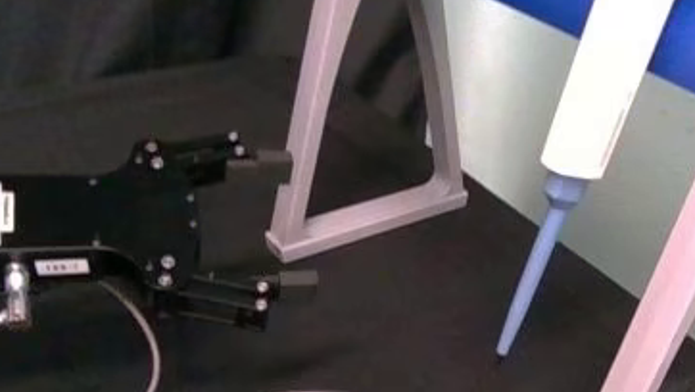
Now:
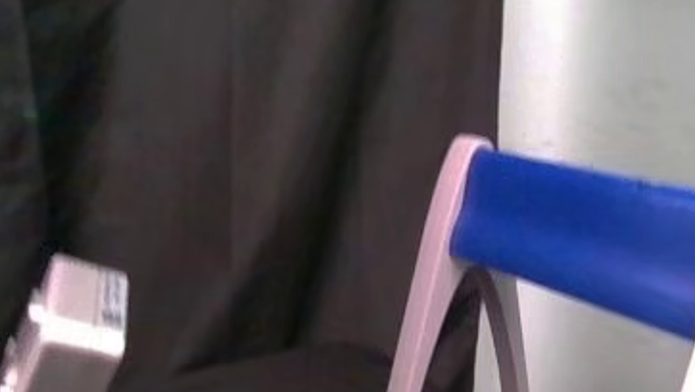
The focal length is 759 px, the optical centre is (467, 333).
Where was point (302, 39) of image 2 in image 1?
out of view
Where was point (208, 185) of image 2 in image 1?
out of view
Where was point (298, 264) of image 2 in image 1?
out of view
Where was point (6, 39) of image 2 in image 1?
out of view
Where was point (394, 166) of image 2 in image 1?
out of view
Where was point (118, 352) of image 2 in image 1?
out of view
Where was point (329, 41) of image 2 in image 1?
out of view
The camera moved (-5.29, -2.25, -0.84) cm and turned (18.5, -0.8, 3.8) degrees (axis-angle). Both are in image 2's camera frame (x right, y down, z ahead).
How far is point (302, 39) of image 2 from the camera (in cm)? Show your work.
Match in image 1: out of view, so can't triangulate
Depth by eye: about 72.5 cm
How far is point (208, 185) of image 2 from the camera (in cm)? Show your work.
Match in image 1: out of view, so can't triangulate
Depth by eye: about 73.2 cm
